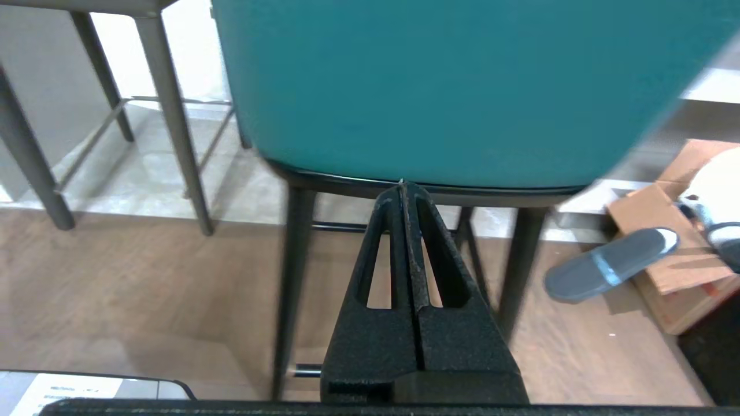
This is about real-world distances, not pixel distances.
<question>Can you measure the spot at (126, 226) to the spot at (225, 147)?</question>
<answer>412mm</answer>
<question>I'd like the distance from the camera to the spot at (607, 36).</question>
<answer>211mm</answer>
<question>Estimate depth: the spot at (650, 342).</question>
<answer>850mm</answer>
